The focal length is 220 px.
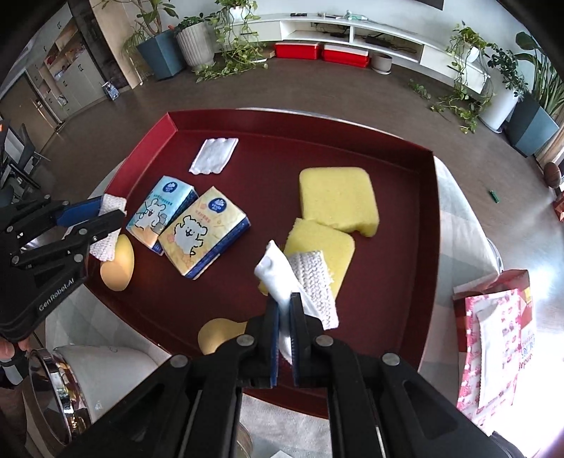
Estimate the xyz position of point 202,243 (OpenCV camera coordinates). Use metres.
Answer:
(-0.066, -0.001, 0.170)

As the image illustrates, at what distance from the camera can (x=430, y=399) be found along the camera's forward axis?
0.142ft

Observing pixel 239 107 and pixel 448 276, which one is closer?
pixel 448 276

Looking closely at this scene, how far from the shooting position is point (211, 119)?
0.791 ft

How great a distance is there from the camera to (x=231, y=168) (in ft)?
0.754

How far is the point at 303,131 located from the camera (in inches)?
8.72

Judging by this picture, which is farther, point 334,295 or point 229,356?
point 334,295

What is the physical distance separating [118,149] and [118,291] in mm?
1497

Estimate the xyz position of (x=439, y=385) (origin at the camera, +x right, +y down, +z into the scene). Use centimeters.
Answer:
(14.4, 13.1, 12.8)

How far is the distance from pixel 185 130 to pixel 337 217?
263 millimetres

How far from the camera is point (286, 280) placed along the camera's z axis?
12.1 centimetres

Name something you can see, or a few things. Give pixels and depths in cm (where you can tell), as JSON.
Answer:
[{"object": "thin white packet", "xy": [277, 271], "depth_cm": 12.2}, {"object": "pink-and-white bandage box", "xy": [494, 338]}, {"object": "yellow sponge", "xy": [324, 246], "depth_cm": 16.1}, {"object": "yellow tissue pack", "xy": [203, 235], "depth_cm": 17.2}]

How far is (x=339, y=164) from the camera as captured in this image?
21.9 cm

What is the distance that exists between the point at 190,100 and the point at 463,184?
5.546ft

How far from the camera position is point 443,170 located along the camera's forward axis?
215 mm

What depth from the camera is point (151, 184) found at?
0.237 metres

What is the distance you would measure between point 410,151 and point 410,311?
16.3cm

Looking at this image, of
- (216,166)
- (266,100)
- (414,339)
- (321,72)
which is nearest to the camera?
(414,339)
